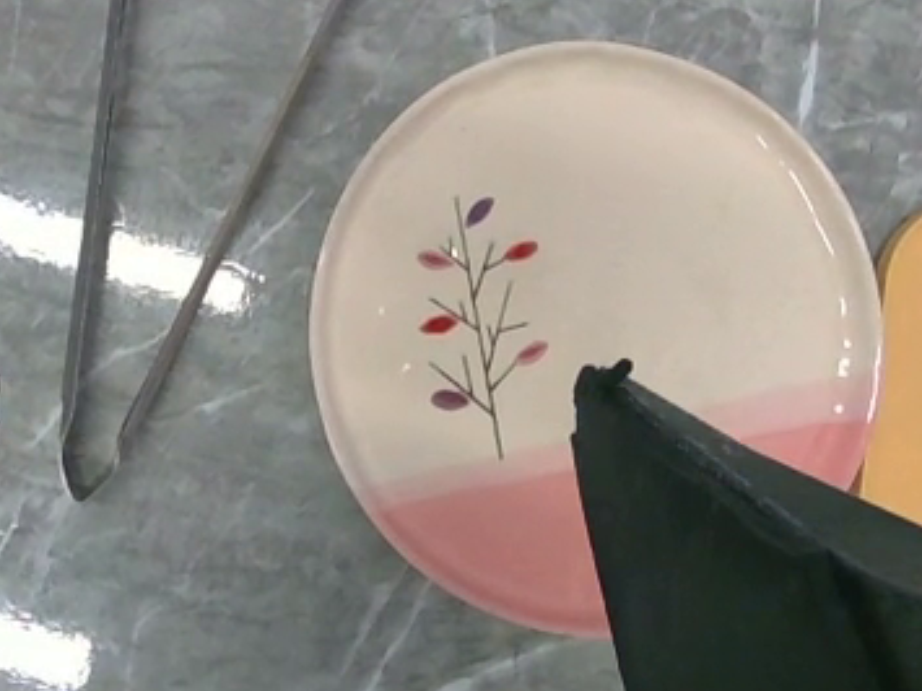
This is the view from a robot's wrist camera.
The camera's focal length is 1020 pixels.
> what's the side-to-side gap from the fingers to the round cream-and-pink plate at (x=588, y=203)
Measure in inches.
right 3.9 in
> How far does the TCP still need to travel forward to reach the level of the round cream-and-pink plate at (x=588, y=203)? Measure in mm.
171 mm
